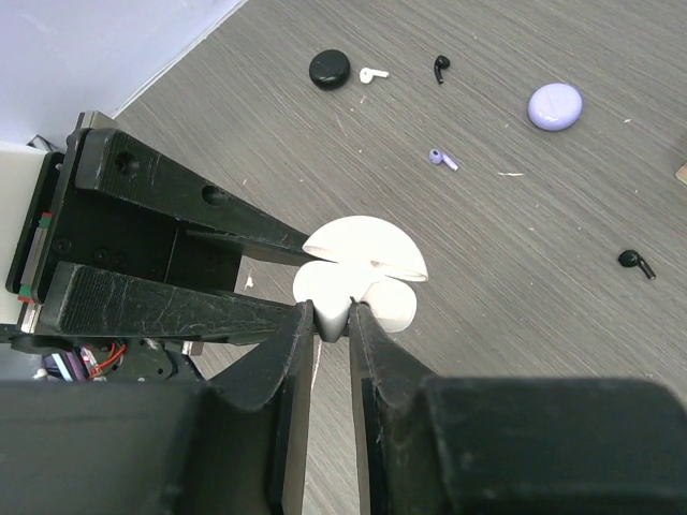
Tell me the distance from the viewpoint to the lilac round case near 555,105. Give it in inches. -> roughly 16.2 inches
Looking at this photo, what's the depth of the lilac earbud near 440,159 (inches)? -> roughly 17.2 inches
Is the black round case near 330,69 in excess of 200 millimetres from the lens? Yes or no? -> yes
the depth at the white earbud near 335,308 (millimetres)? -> roughly 140 millimetres
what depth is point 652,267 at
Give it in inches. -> roughly 14.6 inches
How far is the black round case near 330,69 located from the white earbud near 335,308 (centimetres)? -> roughly 41.8 centimetres
